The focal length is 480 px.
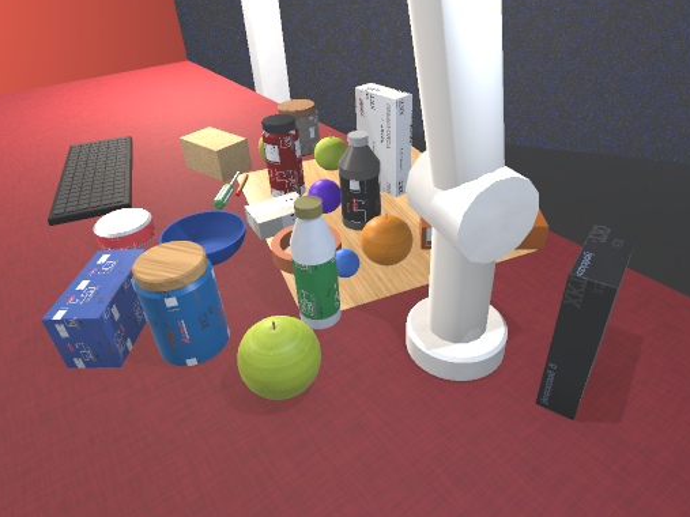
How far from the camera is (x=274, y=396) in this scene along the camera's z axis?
46.9 cm

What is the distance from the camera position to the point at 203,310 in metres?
0.51

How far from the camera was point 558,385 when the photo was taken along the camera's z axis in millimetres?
444

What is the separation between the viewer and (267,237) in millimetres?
747

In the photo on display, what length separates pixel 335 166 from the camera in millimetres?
912

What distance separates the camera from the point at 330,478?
1.398ft

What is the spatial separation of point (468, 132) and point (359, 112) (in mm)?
484

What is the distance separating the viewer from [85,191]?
88.6cm

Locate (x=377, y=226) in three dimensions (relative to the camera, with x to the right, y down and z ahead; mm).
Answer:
(44, -43, 639)

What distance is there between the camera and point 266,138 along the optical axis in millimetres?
780

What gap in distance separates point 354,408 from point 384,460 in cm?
6.3

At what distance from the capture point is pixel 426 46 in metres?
0.33

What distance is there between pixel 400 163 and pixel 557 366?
461 millimetres

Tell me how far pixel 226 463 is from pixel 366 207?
1.358ft

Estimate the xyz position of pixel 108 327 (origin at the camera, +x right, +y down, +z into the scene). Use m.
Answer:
(-0.253, 0.073, 0.522)

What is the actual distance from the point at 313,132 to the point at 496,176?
2.160 ft

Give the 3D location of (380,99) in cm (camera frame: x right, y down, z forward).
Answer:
(5.7, -25.5, 76.1)
